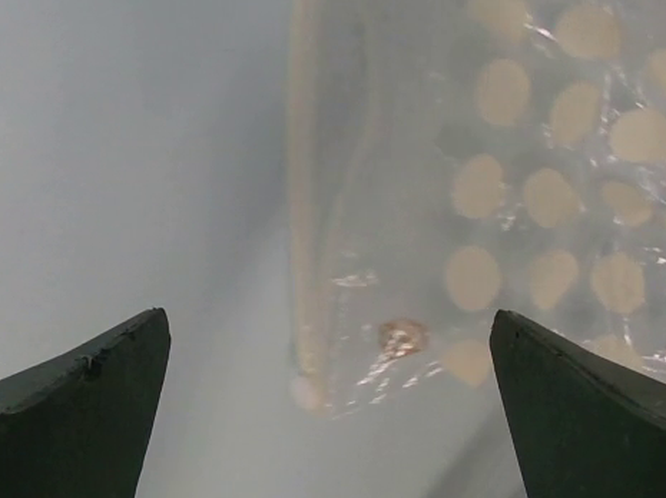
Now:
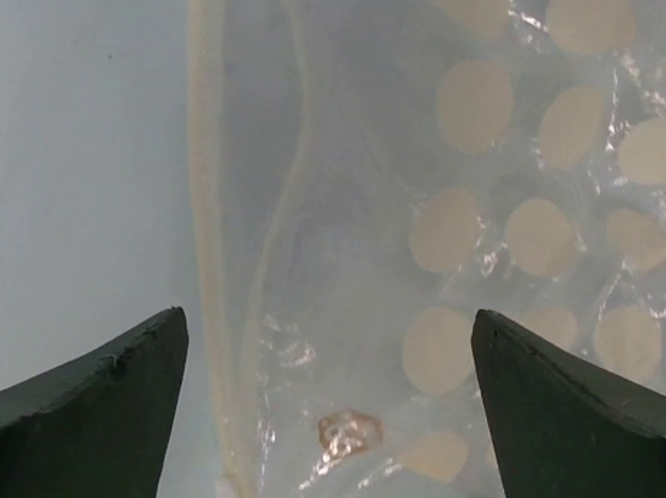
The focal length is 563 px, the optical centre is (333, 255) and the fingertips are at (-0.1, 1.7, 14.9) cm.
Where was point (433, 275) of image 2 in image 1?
[468, 221]
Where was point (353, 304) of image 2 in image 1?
[407, 240]
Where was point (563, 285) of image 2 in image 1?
[568, 236]
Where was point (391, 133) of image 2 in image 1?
[438, 114]
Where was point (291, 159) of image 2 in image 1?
[363, 130]
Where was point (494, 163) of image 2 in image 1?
[515, 140]
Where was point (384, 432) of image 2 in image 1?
[430, 338]
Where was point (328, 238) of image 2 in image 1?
[389, 190]
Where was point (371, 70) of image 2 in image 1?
[425, 66]
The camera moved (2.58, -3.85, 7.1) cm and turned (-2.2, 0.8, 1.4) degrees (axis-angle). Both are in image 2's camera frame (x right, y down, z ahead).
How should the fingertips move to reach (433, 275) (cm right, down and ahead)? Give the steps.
Match in image 1: (468, 221)
Lens distortion: small
Corrected for the turn = (468, 221) rotated by (2.2, -0.8, -1.4) degrees = (459, 196)
Disparity in y = 196 − 275 = -79 px
Pixels from centre = 196 − 255 = -59 px
Depth = (focal length × move down − pixels from centre × move ahead) / disparity = (563 × (-3.85) − (-59) × 7.1) / (-79) = (-2167.55 − (-418.9)) / (-79) = -1748.65 / (-79) = 22.1 cm
Right of the camera = (x − centre x) × depth / focal length = (433 − 333) × 22.1 / 563 = 3.9 cm
Down from the camera = (y − centre y) × depth / focal length = (275 − 255) × 22.1 / 563 = 0.8 cm
Offset = (right, down, depth) − fingertips = (3.9, 0.8, 22.1) − (-0.1, 1.7, 14.9) = (4.0, -0.9, 7.2) cm
Is that point where the fingertips would close? no
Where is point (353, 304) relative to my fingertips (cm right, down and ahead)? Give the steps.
Match in image 1: (407, 240)
Lens distortion: small
Corrected for the turn = (407, 240) rotated by (2.2, -0.8, -1.4) degrees = (398, 217)
Disparity in y = 217 − 304 = -87 px
Pixels from centre = 217 − 255 = -38 px
Depth = (focal length × move down − pixels from centre × move ahead) / disparity = (563 × (-3.85) − (-38) × 7.1) / (-87) = (-2167.55 − (-269.8)) / (-87) = -1897.75 / (-87) = 21.8 cm
Right of the camera = (x − centre x) × depth / focal length = (353 − 333) × 21.8 / 563 = 0.8 cm
Down from the camera = (y − centre y) × depth / focal length = (304 − 255) × 21.8 / 563 = 1.9 cm
Offset = (right, down, depth) − fingertips = (0.8, 1.9, 21.8) − (-0.1, 1.7, 14.9) = (0.9, 0.2, 6.9) cm
Is that point where the fingertips would close? no
